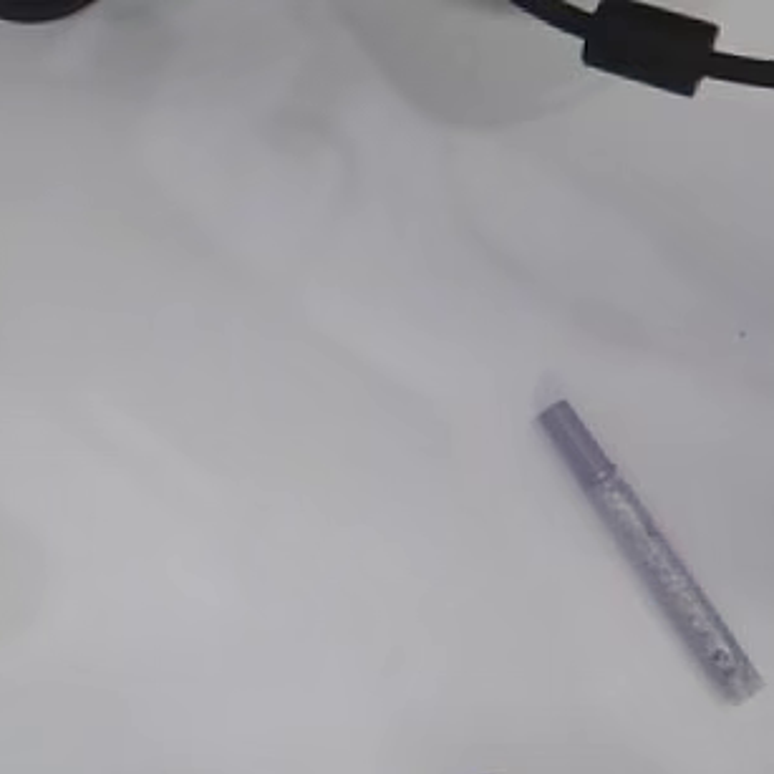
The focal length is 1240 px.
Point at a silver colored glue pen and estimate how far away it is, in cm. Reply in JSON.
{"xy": [651, 553], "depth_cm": 45.5}
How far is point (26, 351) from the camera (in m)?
0.43
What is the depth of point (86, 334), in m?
0.44
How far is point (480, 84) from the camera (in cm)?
47.3
